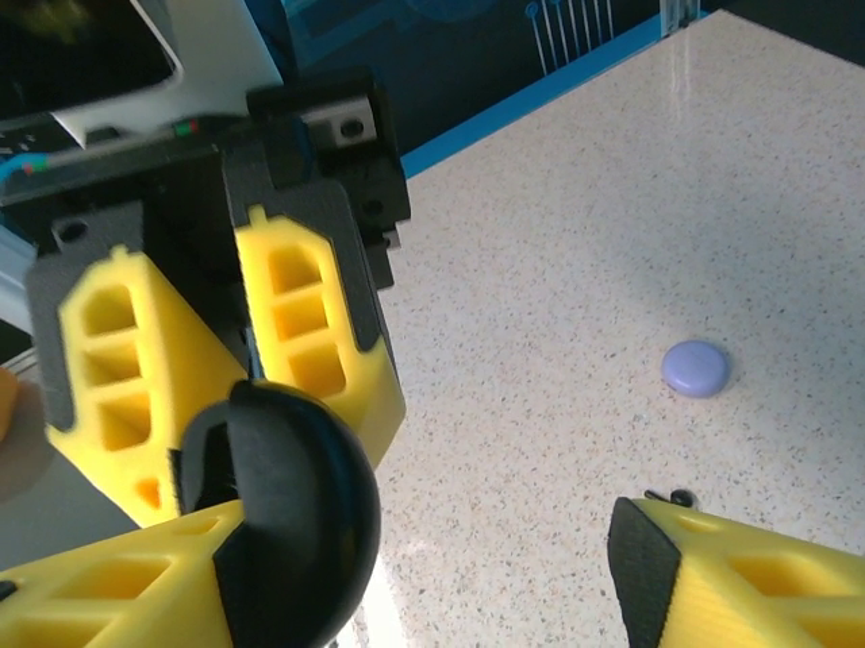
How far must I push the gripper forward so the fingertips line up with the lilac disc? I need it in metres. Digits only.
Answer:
0.296
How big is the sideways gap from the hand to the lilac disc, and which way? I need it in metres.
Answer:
right by 0.205
